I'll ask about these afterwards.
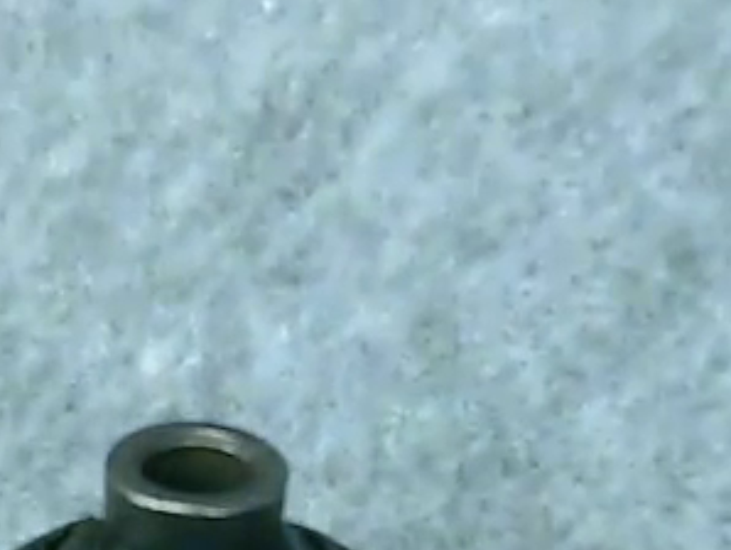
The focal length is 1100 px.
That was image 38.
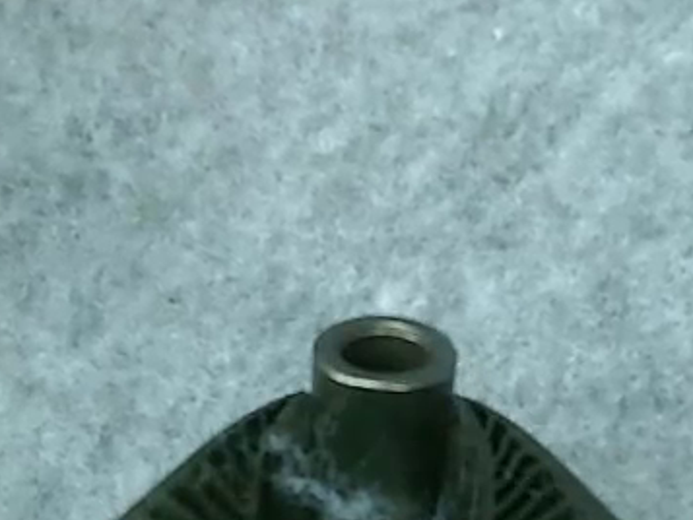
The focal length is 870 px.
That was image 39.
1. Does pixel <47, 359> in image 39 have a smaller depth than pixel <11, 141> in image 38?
no
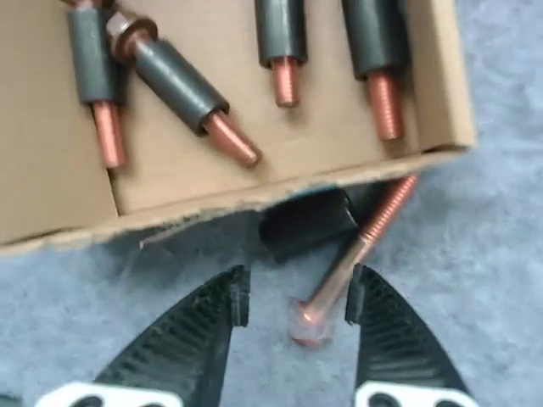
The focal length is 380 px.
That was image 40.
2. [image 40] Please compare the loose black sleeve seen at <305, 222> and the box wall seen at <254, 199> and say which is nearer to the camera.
box wall
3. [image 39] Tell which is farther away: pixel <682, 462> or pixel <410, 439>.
pixel <682, 462>
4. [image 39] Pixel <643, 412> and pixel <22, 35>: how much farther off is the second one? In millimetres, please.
39
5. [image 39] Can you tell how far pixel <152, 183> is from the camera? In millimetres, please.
167
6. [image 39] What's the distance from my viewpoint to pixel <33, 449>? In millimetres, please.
179
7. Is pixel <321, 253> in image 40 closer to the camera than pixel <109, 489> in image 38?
no
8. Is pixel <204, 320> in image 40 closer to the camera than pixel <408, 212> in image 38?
yes
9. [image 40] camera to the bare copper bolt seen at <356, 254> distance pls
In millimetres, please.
140
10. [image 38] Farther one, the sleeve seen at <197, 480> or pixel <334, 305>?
pixel <334, 305>
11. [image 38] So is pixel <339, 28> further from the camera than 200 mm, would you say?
no
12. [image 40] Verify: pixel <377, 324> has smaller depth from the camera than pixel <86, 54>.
yes
